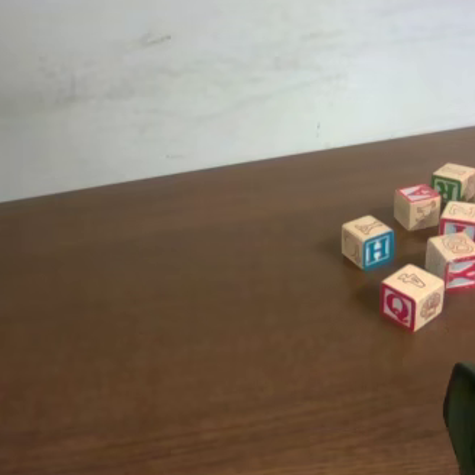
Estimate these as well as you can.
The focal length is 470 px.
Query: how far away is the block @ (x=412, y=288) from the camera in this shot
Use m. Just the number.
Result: 0.322
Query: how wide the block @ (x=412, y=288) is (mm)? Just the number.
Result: 46
